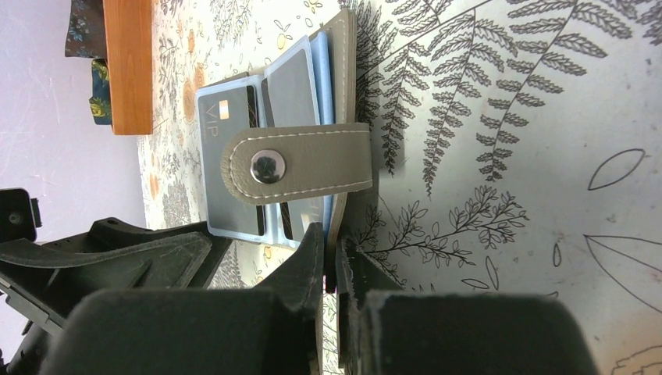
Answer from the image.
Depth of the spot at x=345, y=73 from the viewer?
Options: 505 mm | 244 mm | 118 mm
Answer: 118 mm
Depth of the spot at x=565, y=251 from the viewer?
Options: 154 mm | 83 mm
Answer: 83 mm
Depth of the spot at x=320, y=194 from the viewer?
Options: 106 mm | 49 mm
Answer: 106 mm
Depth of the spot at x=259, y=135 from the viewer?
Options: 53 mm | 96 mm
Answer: 96 mm
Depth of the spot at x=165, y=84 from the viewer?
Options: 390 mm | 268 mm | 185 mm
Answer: 390 mm
